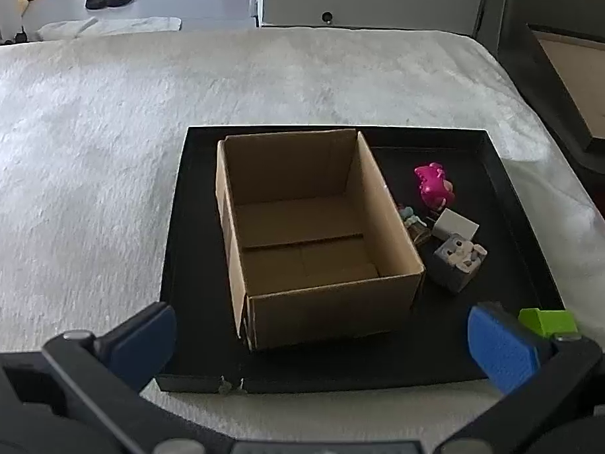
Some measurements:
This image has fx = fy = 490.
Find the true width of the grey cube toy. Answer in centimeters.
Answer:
4.6 centimeters
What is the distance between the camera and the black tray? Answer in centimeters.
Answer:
Roughly 43.9 centimeters from the viewpoint.
